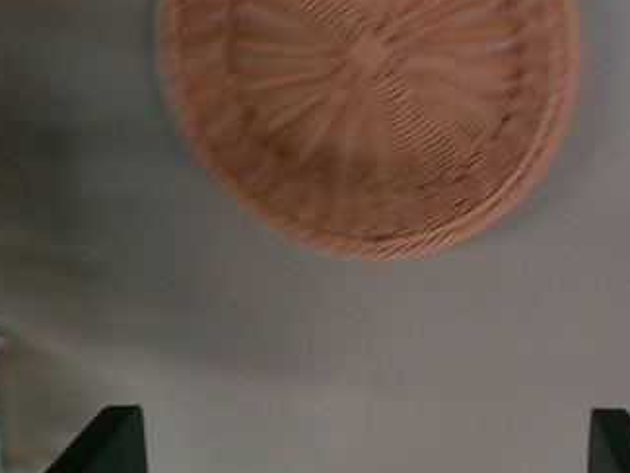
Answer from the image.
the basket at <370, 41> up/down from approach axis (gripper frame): 8.5 cm up.
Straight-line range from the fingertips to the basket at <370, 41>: 41.8 cm.
